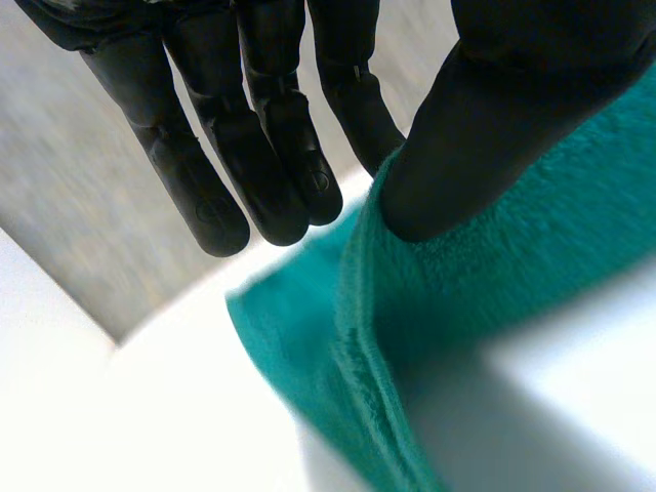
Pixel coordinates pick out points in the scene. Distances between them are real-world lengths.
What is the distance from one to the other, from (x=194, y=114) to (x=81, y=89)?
14.9 centimetres

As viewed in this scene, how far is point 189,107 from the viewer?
58.1 centimetres

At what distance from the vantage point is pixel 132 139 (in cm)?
57.4

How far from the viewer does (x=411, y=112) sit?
2.178ft

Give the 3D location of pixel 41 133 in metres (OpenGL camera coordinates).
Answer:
(-0.393, 0.159, -0.546)

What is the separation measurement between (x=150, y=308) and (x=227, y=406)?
351 millimetres

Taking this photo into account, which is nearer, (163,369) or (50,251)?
(163,369)

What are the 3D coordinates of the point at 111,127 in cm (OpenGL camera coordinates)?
(-30.8, 17.2, -56.4)

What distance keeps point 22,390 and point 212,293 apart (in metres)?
0.23

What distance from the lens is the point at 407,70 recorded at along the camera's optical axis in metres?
0.65

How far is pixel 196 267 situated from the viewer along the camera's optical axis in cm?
63.5

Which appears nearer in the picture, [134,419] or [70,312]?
[134,419]

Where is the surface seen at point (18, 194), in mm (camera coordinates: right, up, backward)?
(-432, 77, -555)

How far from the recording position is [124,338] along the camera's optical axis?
62.8 cm

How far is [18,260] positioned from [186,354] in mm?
292

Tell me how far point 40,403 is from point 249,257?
29.7cm

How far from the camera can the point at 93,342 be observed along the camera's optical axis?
0.56m

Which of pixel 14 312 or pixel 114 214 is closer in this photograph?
pixel 14 312

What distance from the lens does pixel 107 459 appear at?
1.170 ft

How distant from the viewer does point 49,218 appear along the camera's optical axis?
572 millimetres

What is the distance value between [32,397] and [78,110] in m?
0.37
